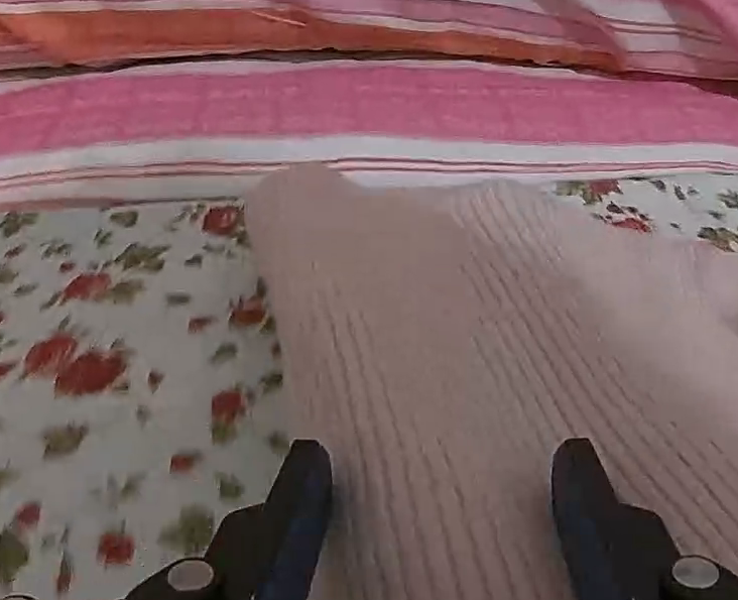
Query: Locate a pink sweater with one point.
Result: <509, 406>
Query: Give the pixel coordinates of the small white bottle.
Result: Not in view
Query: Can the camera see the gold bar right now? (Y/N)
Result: N
